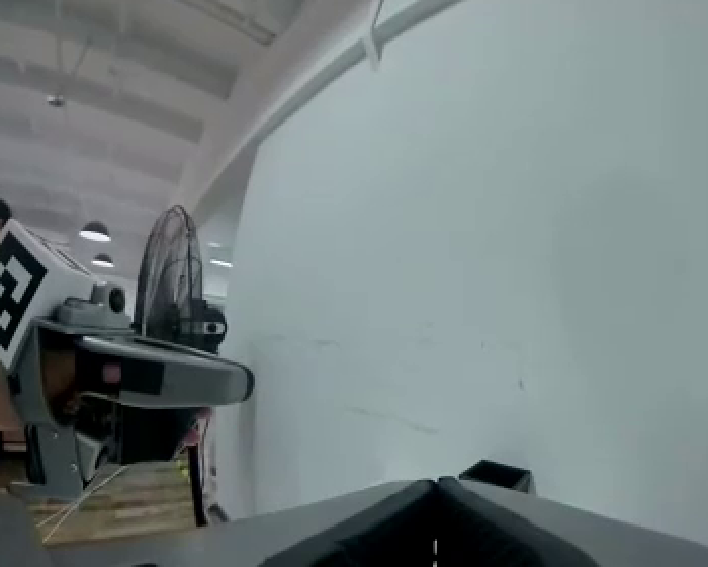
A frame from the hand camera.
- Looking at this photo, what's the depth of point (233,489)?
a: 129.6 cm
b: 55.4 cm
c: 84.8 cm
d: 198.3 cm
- a
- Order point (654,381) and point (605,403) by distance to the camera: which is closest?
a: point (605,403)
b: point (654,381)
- b
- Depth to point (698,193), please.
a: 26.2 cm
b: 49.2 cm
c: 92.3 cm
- a
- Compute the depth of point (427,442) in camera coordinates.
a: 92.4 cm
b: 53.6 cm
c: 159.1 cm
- b
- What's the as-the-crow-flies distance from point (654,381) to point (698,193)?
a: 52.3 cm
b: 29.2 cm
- b
